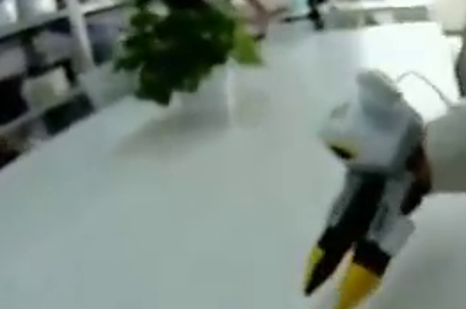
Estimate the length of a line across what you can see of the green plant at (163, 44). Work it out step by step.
Physical size ≈ 31.2 cm
Opposite edges: (115, 66), (234, 14)
Apparent size = √((234 - 115)² + (66 - 14)²) = 130 px
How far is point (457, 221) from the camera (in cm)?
39.7
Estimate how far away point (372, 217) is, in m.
0.332
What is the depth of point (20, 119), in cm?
194.8
